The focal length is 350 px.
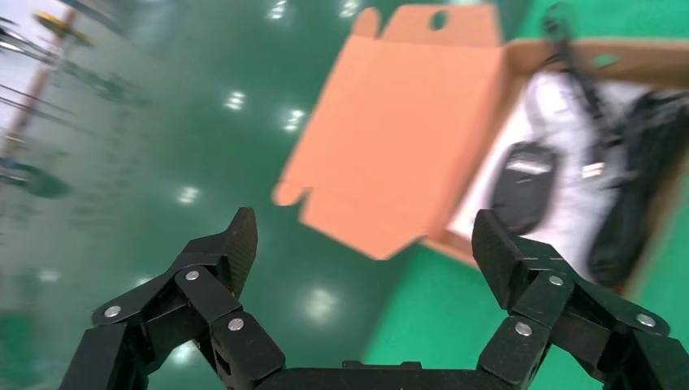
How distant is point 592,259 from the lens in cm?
31.5

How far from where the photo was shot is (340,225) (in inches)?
17.11

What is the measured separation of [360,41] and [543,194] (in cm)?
32.5

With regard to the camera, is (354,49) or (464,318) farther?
(354,49)

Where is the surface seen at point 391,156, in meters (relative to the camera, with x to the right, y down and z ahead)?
(0.054, -0.051, 0.421)

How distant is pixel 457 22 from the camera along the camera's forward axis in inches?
16.40

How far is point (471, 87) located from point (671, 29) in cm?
19.0

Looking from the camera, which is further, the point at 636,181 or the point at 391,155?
the point at 391,155

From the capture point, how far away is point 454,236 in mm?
390

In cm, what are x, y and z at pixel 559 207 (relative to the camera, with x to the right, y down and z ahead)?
(21.1, 0.8, 34.7)

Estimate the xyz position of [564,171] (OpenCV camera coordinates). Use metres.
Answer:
(0.219, -0.028, 0.352)

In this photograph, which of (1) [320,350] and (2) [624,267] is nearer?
(2) [624,267]

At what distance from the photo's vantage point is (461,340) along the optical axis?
363 mm

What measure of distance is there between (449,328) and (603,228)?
0.17 m

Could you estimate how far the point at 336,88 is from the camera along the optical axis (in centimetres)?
50.7

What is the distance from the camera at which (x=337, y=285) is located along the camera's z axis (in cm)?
46.1

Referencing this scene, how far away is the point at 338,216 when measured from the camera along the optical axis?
1.444 feet

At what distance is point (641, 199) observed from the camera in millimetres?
302

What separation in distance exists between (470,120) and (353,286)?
0.24m

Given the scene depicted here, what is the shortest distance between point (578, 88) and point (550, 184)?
101 millimetres

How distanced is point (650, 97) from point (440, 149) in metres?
0.19
